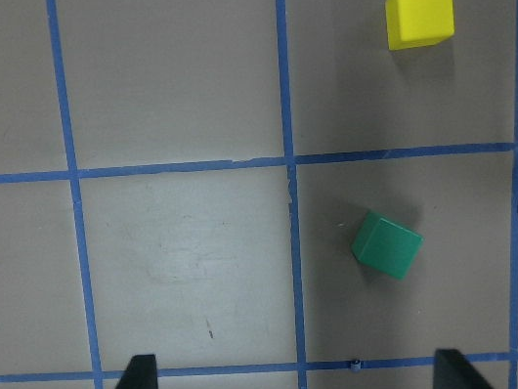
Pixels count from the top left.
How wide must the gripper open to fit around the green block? 0.061 m
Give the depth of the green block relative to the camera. 0.470 m
